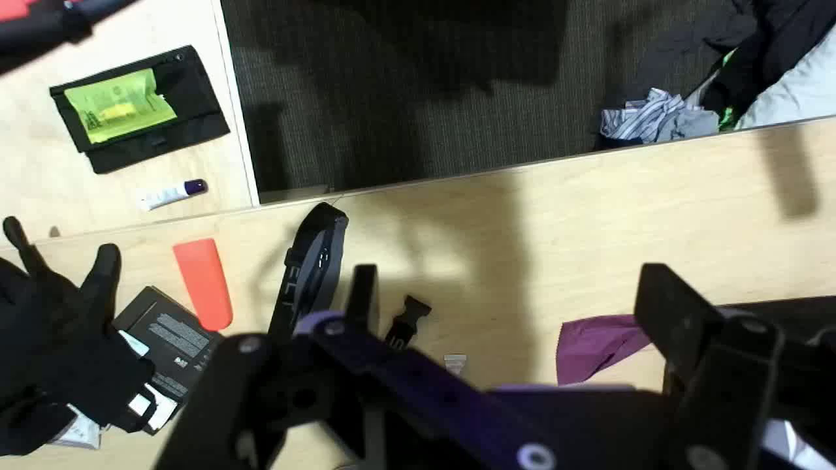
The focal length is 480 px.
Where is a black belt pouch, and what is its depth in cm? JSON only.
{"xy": [198, 125], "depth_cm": 57.5}
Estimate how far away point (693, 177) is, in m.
0.572
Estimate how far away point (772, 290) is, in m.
0.625
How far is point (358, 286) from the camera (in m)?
0.140
